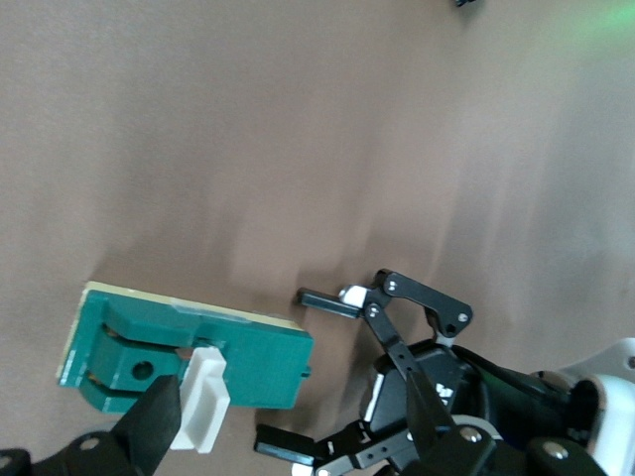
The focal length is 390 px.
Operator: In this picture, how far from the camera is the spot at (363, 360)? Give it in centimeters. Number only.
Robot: 27.5
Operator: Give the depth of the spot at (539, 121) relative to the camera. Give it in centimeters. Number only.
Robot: 32.5
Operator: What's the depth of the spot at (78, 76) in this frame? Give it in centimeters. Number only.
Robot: 17.4
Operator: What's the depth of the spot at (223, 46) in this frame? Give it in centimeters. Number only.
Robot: 20.1
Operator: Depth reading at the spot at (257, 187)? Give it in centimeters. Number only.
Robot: 22.1
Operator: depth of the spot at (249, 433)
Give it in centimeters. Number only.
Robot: 24.1
